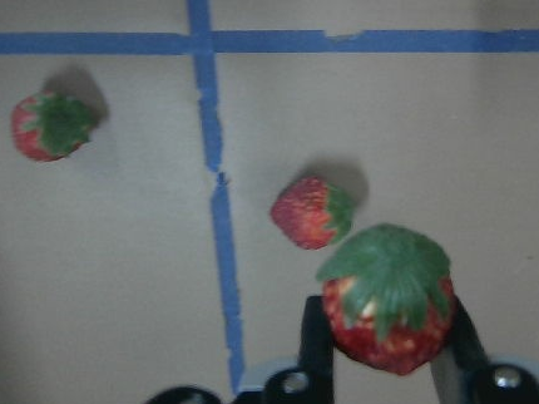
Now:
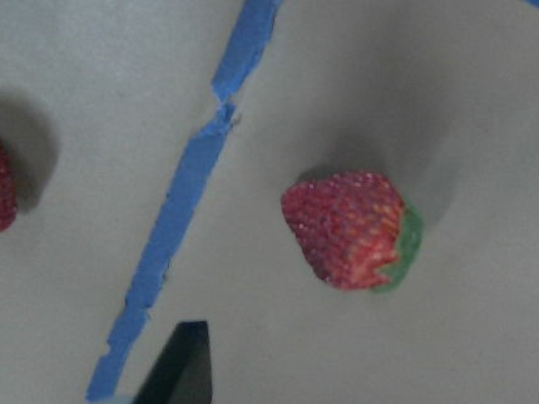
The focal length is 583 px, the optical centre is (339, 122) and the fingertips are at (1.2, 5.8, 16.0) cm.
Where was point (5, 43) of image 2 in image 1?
[99, 188]
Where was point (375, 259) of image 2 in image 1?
[318, 223]
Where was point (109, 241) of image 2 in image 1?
[199, 280]
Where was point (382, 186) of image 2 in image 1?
[312, 182]
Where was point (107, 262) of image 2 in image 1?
[203, 294]
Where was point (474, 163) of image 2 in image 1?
[365, 147]
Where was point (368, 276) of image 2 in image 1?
[320, 234]
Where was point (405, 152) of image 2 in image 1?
[324, 158]
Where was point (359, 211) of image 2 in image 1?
[299, 200]
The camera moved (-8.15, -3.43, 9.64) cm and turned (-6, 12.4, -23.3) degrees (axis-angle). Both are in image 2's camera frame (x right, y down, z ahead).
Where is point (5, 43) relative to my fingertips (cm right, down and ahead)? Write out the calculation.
In image 1: (99, 188)
Lens distortion: small
Without the rotation = (99, 188) rotated by (6, -12.4, 23.3) degrees = (-58, -8)
Parallax in x = -58 - 5 = -63 px
Pixels from centre = -58 - 339 = -397 px
Depth = (focal length * move right - pixels from centre * move ahead) / parallax = (583 * (-8.15) - (-397) * 9.64) / (-63) = (-4751.45 - (-3827.08)) / (-63) = -924.37 / (-63) = 14.7 cm
Right of the camera = (x - centre x) * depth / focal length = (5 - 339) * 14.7 / 583 = -8.4 cm
Down from the camera = (y - centre y) * depth / focal length = (43 - 122) * 14.7 / 583 = -2.0 cm
Offset = (right, down, depth) - fingertips = (-8.4, -2.0, 14.7) - (1.2, 5.8, 16.0) = (-9.6, -7.8, -1.3) cm
Between the fingers? no
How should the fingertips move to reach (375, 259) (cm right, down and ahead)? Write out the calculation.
In image 1: (318, 223)
Lens distortion: small
Without the rotation = (318, 223) rotated by (6, -12.4, 23.3) degrees = (166, 122)
Parallax in x = 166 - 375 = -209 px
Pixels from centre = 166 - 339 = -173 px
Depth = (focal length * move right - pixels from centre * move ahead) / parallax = (583 * (-8.15) - (-173) * 9.64) / (-209) = (-4751.45 - (-1667.72)) / (-209) = -3083.73 / (-209) = 14.8 cm
Right of the camera = (x - centre x) * depth / focal length = (375 - 339) * 14.8 / 583 = 0.9 cm
Down from the camera = (y - centre y) * depth / focal length = (259 - 122) * 14.8 / 583 = 3.5 cm
Offset = (right, down, depth) - fingertips = (0.9, 3.5, 14.8) - (1.2, 5.8, 16.0) = (-0.3, -2.3, -1.2) cm
Between the fingers? no
